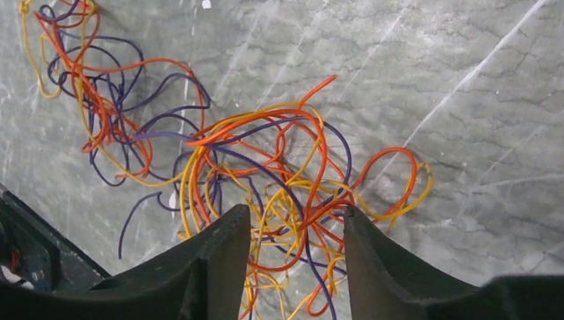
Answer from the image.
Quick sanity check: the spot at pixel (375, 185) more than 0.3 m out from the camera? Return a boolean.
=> false
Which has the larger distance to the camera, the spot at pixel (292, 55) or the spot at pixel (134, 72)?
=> the spot at pixel (134, 72)
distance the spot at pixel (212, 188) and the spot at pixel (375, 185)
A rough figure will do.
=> 0.11 m
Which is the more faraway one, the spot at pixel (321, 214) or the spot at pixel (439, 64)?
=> the spot at pixel (321, 214)
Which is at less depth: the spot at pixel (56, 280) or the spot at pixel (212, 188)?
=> the spot at pixel (212, 188)
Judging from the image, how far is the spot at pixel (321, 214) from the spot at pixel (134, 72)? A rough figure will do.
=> 0.17 m
